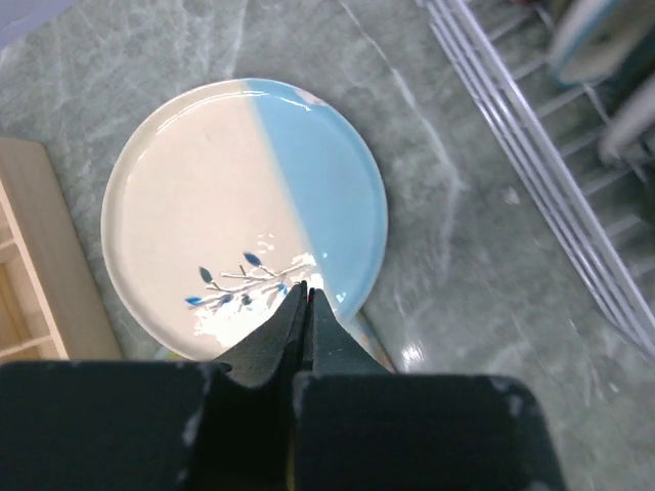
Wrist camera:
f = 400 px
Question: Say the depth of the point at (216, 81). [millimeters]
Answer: Roughly 311 millimetres.

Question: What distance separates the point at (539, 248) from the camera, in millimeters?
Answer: Roughly 290 millimetres.

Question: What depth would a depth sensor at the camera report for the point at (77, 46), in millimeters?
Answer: Roughly 324 millimetres.

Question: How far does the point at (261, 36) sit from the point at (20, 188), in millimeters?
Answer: Roughly 216 millimetres.

